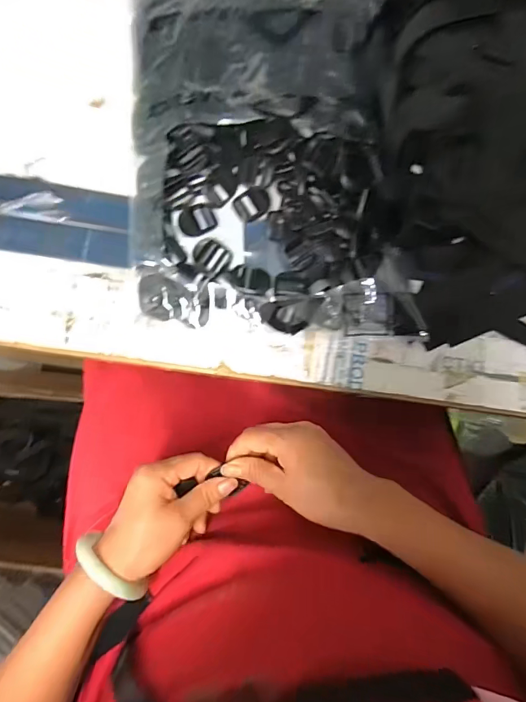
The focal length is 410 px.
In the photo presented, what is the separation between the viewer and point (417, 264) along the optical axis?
411 mm

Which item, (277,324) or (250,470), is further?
(277,324)

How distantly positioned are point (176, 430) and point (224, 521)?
12.7 centimetres

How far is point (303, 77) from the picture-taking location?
407 millimetres

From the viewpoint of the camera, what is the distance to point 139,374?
455 mm

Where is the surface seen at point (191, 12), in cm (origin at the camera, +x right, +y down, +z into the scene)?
(-7.0, -32.5, 40.2)

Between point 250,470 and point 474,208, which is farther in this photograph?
point 474,208

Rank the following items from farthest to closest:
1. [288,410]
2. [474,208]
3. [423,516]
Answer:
[288,410] → [474,208] → [423,516]

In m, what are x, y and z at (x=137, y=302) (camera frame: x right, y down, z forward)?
(-0.125, -0.047, 0.401)

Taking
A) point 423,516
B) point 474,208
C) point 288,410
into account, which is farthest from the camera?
point 288,410

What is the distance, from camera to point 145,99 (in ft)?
1.335

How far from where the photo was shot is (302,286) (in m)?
0.404

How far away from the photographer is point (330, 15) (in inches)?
16.06

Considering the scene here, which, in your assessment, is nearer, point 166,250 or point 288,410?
point 166,250

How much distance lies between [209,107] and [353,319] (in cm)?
24.5

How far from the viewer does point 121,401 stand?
0.453 meters

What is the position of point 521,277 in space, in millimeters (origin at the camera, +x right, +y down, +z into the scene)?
(260, -73, 421)

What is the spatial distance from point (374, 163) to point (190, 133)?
18.1cm

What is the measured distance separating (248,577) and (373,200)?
0.356m

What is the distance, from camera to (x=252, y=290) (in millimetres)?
408

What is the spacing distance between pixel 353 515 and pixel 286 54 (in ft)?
1.397

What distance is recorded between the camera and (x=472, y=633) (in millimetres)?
291

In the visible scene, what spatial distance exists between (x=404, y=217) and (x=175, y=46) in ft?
0.898
